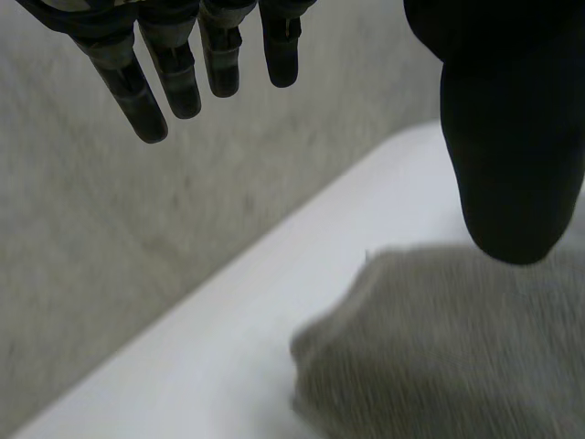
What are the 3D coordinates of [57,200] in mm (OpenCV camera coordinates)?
(-349, -32, 525)

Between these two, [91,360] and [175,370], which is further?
[91,360]

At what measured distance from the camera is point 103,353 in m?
0.557

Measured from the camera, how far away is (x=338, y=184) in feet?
2.288

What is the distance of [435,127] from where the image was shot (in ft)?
2.271

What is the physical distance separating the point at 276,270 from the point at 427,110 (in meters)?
0.717

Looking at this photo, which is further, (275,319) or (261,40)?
(261,40)

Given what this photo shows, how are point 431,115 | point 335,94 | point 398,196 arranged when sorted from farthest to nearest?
1. point 431,115
2. point 335,94
3. point 398,196

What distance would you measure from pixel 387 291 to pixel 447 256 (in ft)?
0.214

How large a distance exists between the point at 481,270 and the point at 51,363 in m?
0.588

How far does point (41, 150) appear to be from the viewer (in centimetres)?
51.3

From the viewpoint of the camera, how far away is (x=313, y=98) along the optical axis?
0.765 m

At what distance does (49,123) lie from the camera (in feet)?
1.699

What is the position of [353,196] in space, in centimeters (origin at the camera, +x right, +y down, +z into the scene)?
(9.8, -4.3, 58.9)

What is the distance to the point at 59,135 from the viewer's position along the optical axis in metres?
0.524

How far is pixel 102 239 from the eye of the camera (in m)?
0.559

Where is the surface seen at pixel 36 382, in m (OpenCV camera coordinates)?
(-0.374, 0.233, 0.517)

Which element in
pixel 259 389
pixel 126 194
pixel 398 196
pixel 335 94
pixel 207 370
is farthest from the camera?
pixel 335 94

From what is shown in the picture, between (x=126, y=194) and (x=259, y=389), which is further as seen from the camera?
(x=126, y=194)

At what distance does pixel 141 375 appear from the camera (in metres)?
0.426

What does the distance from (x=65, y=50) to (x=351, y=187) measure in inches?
19.36

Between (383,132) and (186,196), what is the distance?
51.2cm

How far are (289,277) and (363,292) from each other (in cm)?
12.8
